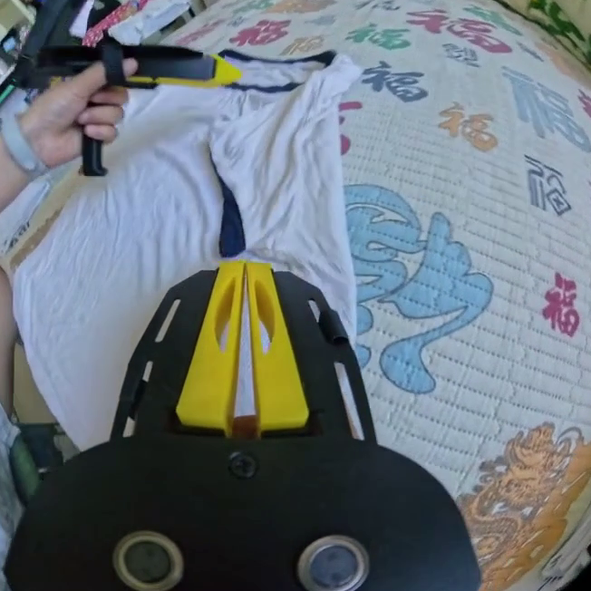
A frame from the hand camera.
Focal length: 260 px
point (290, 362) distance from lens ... 3 in.
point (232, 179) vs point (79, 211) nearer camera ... Point (232, 179).
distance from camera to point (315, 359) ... 3 in.
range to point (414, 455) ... 5 in.
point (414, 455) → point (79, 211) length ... 19 in.
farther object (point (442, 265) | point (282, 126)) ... Point (282, 126).
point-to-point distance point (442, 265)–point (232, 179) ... 7 in.
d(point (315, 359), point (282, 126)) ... 9 in.
